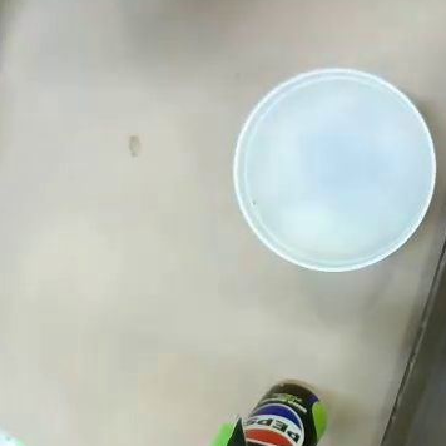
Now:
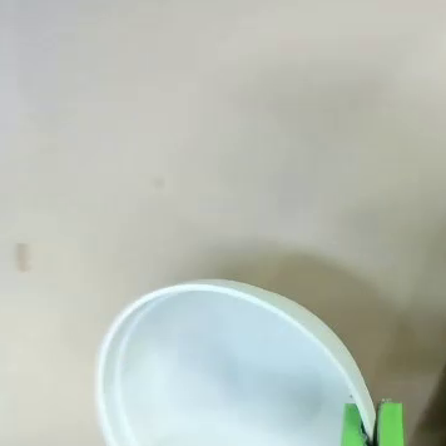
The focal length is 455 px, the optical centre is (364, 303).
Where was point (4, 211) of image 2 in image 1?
[117, 119]
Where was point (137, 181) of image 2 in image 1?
[221, 76]
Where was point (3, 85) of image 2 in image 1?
[109, 36]
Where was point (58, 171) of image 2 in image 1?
[161, 82]
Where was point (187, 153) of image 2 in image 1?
[255, 52]
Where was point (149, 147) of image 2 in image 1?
[228, 53]
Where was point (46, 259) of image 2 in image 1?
[154, 144]
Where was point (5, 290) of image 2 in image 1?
[118, 176]
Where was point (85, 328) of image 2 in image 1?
[185, 188]
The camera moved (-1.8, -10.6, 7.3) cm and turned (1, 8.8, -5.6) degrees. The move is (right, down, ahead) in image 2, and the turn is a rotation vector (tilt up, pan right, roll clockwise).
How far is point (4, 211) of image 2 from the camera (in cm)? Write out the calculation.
Match in image 1: (117, 119)
Lens distortion: too large to triangulate
Depth by eye ≈ 19.5 cm
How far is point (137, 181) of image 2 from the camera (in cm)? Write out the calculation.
Match in image 1: (221, 76)
Lens distortion: too large to triangulate
Depth by eye ≈ 19.2 cm
